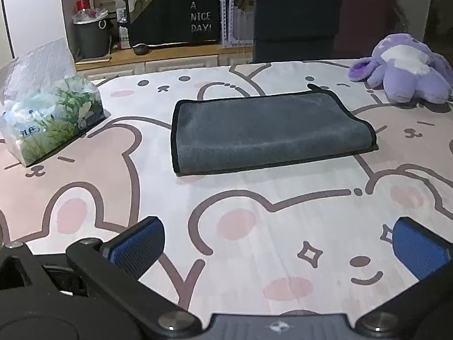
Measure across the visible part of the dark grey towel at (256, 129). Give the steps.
Real size ≈ 30.4 cm
Edge pixels: (170, 141), (357, 117)
Apparent size = sqrt((357 - 170)^2 + (141 - 117)^2) = 189 px
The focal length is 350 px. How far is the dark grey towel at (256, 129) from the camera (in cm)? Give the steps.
Depth = focal length * real size / apparent size = 350 * 30.4 / 189 = 56.3 cm
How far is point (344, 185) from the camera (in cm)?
46.0
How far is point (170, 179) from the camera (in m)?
0.450
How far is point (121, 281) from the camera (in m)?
0.073
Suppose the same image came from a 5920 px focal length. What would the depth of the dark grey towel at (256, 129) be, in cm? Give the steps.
Depth = focal length * real size / apparent size = 5920 * 30.4 / 189 = 952.2 cm
